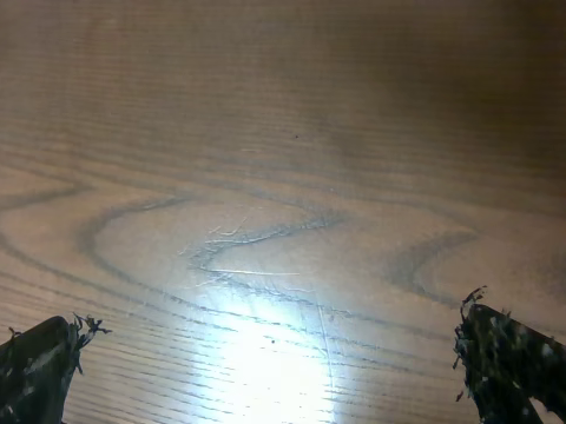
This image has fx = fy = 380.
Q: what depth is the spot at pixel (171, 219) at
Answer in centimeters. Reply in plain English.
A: The range from the camera to the spot at pixel (171, 219) is 27.8 cm.
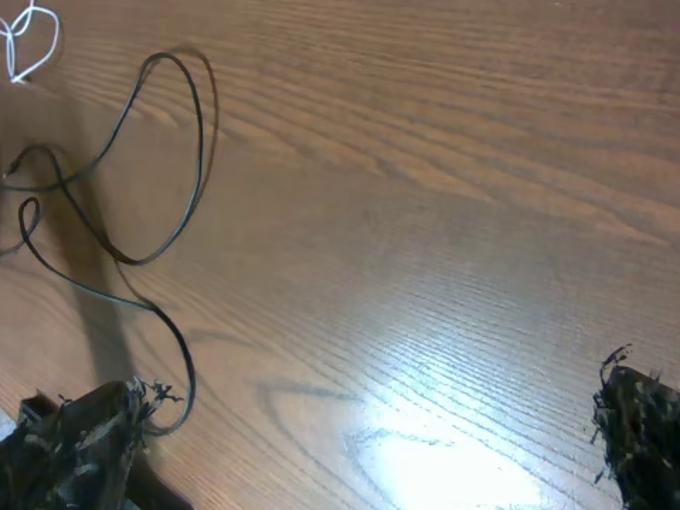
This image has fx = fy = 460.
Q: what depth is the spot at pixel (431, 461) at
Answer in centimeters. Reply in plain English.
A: The range from the camera to the spot at pixel (431, 461) is 34.7 cm.
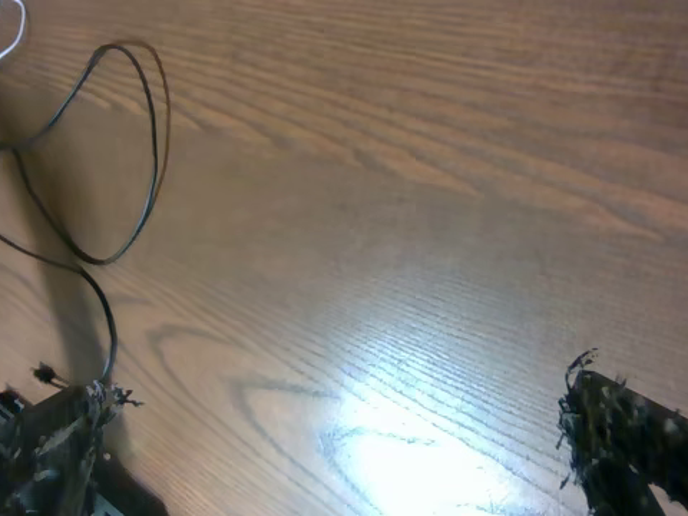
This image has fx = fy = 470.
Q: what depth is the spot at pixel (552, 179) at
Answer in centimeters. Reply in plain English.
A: The range from the camera to the spot at pixel (552, 179) is 30.6 cm.
